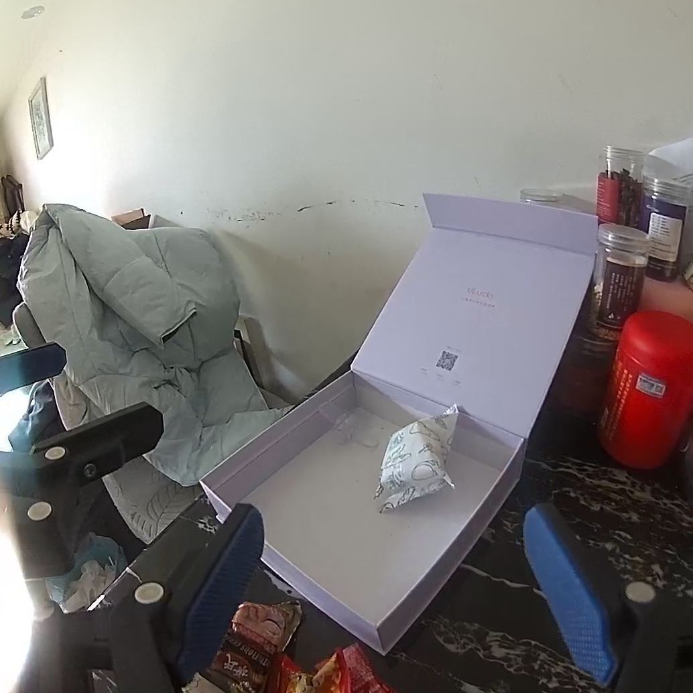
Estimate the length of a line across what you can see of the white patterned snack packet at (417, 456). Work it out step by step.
Actual size ~ 6.9 cm
Edge pixels: (406, 426), (431, 493)
Size in the image = sqrt((431 - 406)**2 + (493 - 426)**2) = 72 px
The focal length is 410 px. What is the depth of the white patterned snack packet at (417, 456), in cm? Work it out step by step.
Distance from the camera = focal length * actual size / size in the image = 410 * 6.9 / 72 = 39.3 cm
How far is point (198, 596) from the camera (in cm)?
7.2
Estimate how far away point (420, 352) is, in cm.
45.6
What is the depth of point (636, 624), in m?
0.063
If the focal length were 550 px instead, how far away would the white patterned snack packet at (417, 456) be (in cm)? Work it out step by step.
Distance from the camera = focal length * actual size / size in the image = 550 * 6.9 / 72 = 52.7 cm
